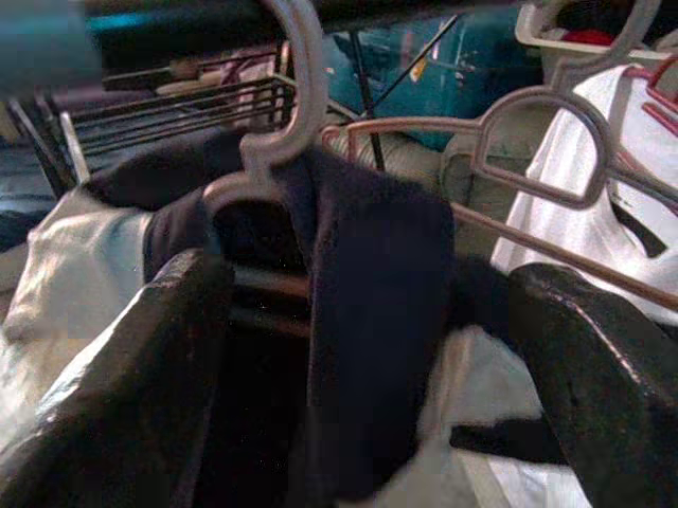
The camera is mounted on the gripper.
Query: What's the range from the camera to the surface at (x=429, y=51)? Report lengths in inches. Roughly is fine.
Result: 31 inches.
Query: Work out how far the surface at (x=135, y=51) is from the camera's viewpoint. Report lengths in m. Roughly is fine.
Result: 0.10 metres.
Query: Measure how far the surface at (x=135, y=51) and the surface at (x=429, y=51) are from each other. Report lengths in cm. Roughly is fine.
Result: 79 centimetres.
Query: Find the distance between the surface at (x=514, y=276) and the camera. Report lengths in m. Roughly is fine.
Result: 0.10 metres.
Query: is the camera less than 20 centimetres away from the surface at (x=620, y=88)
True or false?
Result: False.
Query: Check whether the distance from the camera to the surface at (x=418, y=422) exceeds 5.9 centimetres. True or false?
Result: True.
